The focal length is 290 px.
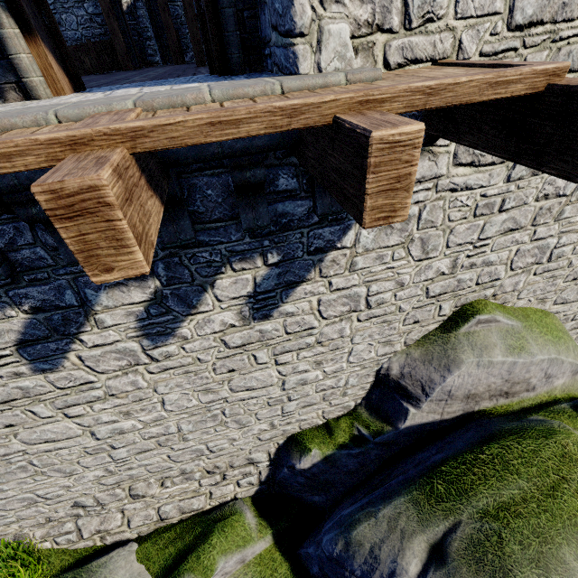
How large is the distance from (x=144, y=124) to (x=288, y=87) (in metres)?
1.20

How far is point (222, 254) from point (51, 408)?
12.6 feet

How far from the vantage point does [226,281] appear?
3.86 meters

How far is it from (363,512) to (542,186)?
20.5 feet

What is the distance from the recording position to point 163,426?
18.3ft

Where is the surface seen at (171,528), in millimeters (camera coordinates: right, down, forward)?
(-3004, 6112, 7367)

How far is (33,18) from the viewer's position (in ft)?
9.39

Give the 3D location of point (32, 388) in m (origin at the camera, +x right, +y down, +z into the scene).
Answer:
(-3.73, 1.45, 4.20)

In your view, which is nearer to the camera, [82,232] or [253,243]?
[82,232]

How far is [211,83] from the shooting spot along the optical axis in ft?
8.83

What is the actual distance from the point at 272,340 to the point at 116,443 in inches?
149

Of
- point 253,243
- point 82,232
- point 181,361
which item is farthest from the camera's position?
point 181,361

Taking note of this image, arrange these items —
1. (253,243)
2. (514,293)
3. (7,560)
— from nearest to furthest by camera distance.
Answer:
(253,243) → (514,293) → (7,560)

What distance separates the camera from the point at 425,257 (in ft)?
14.7

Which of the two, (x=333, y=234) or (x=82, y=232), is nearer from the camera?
(x=82, y=232)

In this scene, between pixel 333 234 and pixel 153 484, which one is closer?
pixel 333 234

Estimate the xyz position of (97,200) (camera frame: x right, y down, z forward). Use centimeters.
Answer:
(-84, -39, 126)

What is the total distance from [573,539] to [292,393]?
4700 millimetres

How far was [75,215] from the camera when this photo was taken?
1278 mm

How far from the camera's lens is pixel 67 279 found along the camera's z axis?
10.9ft

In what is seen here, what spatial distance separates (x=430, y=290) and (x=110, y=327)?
196 inches

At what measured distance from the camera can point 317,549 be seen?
20.6 feet

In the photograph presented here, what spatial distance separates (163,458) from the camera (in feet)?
20.7
